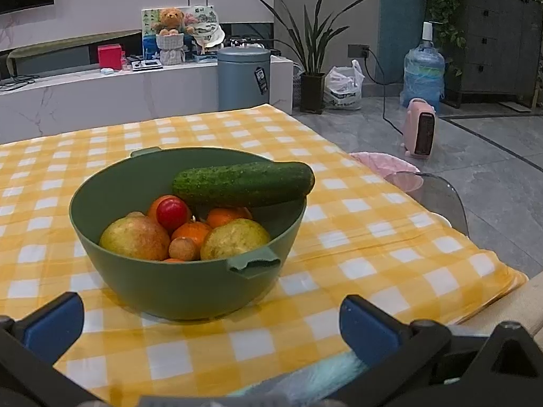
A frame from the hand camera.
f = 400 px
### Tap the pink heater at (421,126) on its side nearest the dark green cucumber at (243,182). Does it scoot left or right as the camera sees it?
right

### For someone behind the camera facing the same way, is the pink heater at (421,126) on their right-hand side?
yes

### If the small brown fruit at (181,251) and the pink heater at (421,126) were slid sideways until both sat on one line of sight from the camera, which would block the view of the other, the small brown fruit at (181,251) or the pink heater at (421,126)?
the small brown fruit

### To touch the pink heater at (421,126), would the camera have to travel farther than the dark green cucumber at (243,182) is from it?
yes

